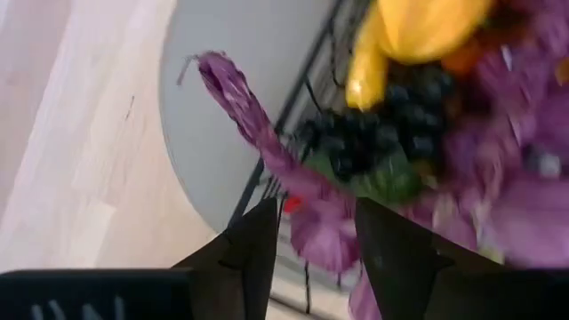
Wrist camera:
> Along the viewing direction, how far away is the surface at 45,60, in centimetres? Just the number.
24.8
> Taking 10cm as the threshold, is the surface at 394,289 beyond it from the camera?
No
> Guess how far the surface at 170,204 is from the lens. Use centimetres. Just the number.
27.7
> Estimate the distance between the camera and the surface at 162,167. Use centimetres. Just the number.
27.3
> For the log: distance between the surface at 162,167 and the surface at 116,139, in centimetres? Just the number.
4.9
> Kindly provide the distance between the surface at 45,60 and the surface at 394,289. Use centimetres. Just the number.
31.9
> Guess how far the surface at 344,35 is from the lens. Use centimetres. Just the number.
24.8
